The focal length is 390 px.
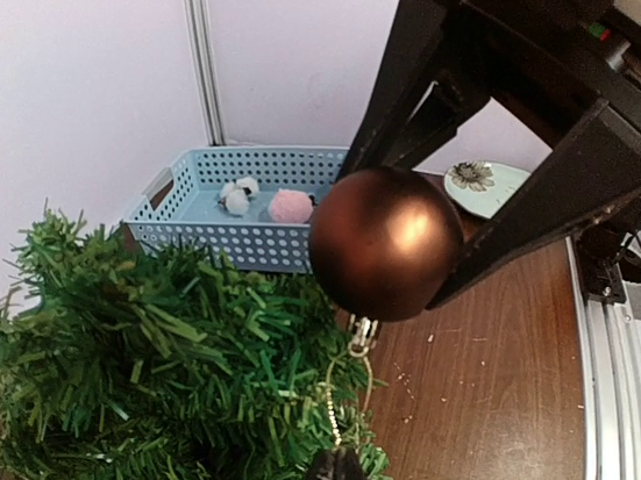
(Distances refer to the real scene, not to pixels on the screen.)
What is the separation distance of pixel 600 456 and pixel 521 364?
134mm

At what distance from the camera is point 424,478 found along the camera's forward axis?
0.936 ft

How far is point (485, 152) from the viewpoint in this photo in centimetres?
68.6

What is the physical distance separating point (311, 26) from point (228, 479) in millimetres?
724

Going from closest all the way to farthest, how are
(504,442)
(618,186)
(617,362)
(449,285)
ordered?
(618,186)
(449,285)
(504,442)
(617,362)

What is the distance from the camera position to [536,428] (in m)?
0.31

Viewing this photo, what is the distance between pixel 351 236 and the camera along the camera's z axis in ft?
0.34

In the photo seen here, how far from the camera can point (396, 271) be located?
10.1cm

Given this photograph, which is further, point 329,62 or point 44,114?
point 329,62

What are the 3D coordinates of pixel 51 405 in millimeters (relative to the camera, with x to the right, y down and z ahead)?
(-68, 40, 76)

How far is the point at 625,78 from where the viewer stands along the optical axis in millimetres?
71

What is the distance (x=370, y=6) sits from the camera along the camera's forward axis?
1.967 ft

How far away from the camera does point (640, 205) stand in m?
0.37

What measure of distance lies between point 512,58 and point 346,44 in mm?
638

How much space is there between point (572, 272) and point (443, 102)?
1.500 ft

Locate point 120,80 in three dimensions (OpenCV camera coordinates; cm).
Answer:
(-34.6, -27.9, 58.2)

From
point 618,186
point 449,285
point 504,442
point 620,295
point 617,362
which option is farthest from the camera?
point 620,295

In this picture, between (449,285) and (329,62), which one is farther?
(329,62)

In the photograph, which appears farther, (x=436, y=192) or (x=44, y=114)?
(x=44, y=114)

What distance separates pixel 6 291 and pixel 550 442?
0.70 metres

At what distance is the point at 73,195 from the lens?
54.1cm

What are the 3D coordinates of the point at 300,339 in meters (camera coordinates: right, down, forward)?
(-0.007, 0.034, 0.131)

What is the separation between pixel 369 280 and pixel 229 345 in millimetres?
51
